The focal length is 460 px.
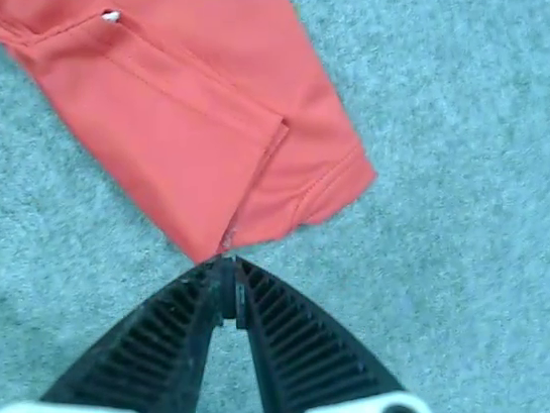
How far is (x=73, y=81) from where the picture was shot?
22.9cm

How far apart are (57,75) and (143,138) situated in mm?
51

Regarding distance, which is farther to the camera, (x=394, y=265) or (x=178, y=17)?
(x=394, y=265)

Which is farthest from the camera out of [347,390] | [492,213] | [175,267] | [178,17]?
[492,213]

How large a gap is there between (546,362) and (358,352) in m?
0.38

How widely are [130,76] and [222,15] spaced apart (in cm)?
5.7

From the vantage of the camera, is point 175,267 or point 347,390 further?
point 175,267

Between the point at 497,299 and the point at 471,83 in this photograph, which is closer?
the point at 471,83

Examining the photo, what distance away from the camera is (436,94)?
28.3cm

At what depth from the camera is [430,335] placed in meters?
0.35

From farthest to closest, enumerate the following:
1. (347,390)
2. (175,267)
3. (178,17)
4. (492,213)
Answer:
(492,213), (175,267), (178,17), (347,390)

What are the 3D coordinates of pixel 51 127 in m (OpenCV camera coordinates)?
(-0.115, -0.041, 0.235)

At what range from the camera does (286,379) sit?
3.51 inches

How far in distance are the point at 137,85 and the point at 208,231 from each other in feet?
0.29

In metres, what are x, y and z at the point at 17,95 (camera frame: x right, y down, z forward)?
(-0.128, -0.055, 0.226)

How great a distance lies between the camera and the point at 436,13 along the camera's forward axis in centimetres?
26.7

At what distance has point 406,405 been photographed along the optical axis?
0.08 metres

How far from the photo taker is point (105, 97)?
23.5cm

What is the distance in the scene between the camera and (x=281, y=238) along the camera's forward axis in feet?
0.94

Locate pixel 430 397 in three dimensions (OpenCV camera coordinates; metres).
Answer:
(0.124, 0.153, 0.373)

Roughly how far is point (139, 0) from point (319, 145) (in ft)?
0.40

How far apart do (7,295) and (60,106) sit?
4.38 inches

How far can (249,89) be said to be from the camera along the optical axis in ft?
0.82
